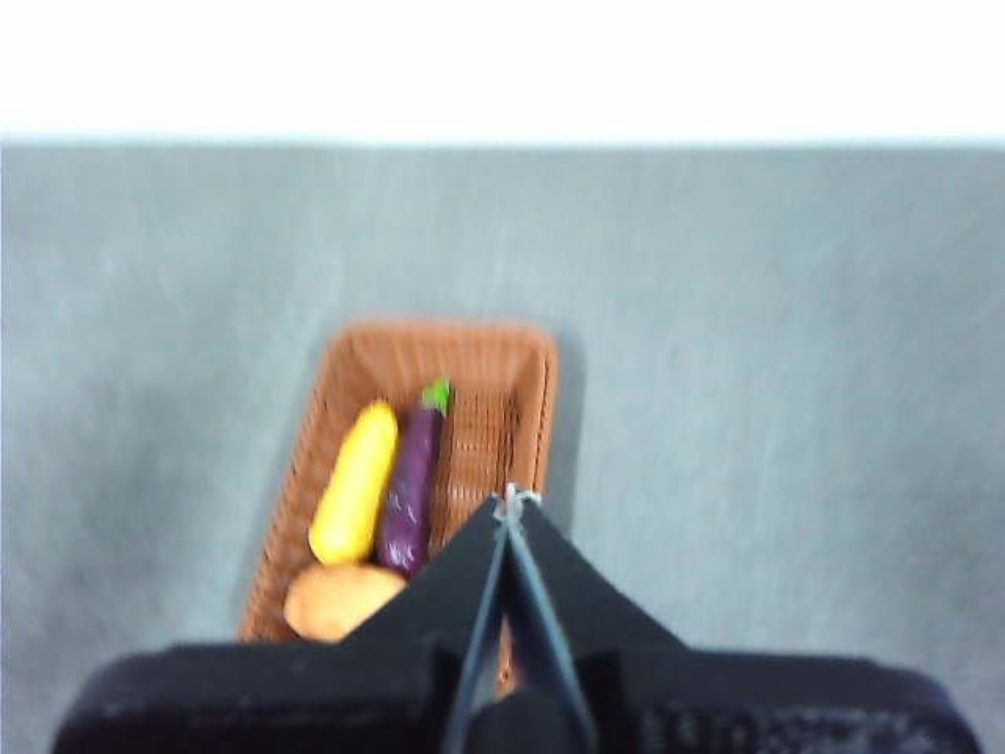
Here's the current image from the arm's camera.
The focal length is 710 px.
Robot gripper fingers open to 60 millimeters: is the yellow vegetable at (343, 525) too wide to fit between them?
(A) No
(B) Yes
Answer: A
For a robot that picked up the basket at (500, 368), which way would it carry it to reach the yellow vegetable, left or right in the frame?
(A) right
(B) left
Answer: B
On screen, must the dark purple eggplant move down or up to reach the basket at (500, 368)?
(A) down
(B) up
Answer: B
